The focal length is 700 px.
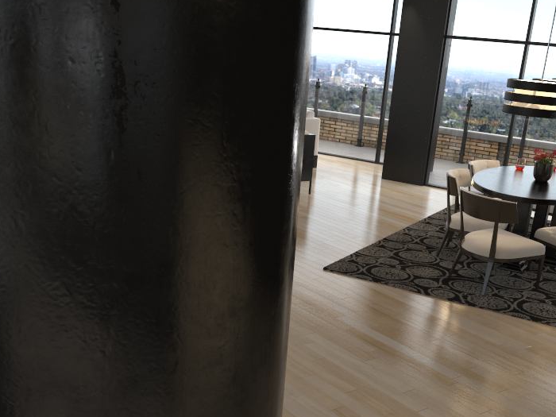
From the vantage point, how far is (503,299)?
5569 mm

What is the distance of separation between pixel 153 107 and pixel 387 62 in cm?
1098

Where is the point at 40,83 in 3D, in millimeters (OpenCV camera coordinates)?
(-312, -163, 973)

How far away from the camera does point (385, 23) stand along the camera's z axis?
11.6 meters

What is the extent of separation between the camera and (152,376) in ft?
3.59

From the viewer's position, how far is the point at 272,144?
43.8 inches

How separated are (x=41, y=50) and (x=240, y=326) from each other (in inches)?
19.7

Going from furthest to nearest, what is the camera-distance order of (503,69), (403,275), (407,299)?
1. (503,69)
2. (403,275)
3. (407,299)

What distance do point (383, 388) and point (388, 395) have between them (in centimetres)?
10

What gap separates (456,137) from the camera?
1000 centimetres

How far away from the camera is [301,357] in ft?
14.0

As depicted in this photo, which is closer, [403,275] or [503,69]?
[403,275]

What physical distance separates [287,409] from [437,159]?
7173 mm

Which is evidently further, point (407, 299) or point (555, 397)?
point (407, 299)

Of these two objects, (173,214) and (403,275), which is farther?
(403,275)

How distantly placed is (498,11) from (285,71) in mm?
9156

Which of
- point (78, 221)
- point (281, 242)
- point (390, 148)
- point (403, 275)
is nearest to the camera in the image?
point (78, 221)

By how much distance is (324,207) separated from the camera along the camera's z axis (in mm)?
8404

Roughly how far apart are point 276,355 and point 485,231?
16.5 ft

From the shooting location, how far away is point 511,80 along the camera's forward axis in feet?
18.9

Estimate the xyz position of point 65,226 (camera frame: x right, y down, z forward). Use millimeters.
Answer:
(-302, 27, 1018)

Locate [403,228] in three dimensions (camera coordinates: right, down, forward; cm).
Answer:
(137, 22, 770)

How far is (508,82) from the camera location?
5.82 m
